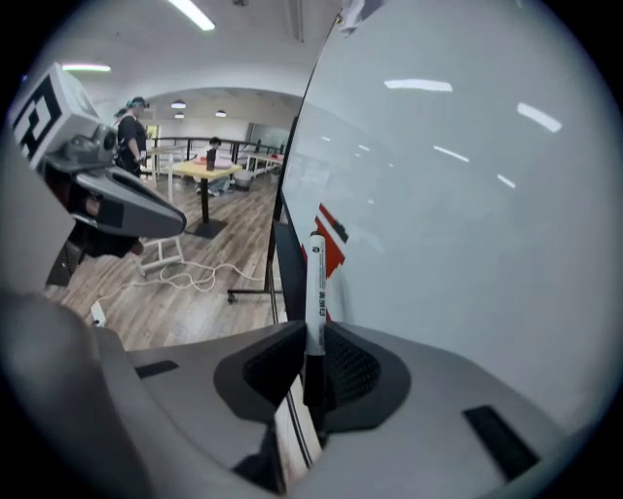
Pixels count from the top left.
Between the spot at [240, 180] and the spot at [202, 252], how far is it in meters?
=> 2.16m.
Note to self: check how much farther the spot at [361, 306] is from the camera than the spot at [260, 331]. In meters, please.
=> 0.04m.
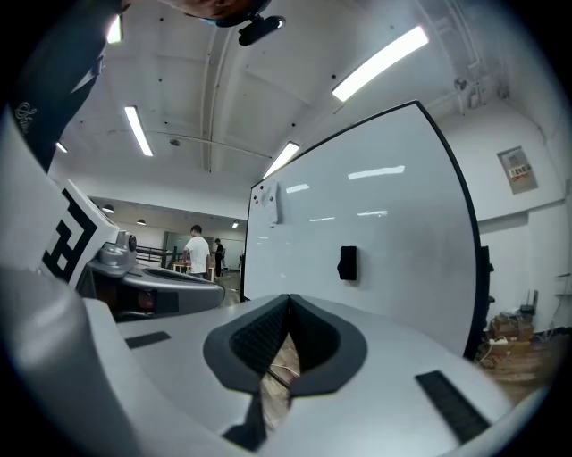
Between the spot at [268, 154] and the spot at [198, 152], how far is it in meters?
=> 1.78m.
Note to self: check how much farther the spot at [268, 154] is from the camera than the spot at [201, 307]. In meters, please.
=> 2.89m.
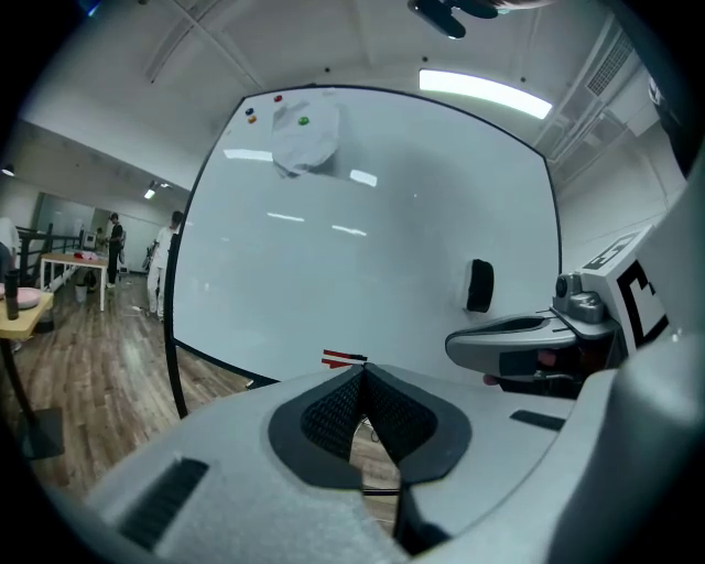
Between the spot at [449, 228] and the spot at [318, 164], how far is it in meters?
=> 0.33m.
